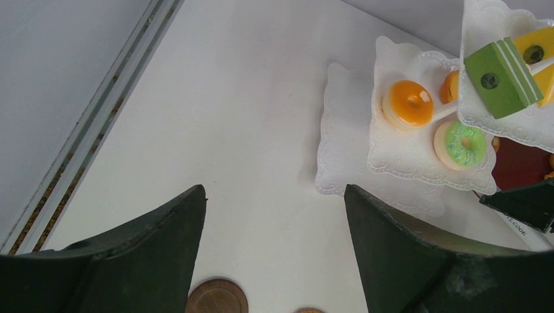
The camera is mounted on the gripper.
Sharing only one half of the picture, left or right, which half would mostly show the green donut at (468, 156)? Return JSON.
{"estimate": "right"}
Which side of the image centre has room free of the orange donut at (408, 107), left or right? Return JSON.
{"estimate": "left"}
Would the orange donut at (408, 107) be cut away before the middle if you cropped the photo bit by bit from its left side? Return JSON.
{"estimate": "no"}
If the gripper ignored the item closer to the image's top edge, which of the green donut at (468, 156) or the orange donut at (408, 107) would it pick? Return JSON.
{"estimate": "the green donut"}
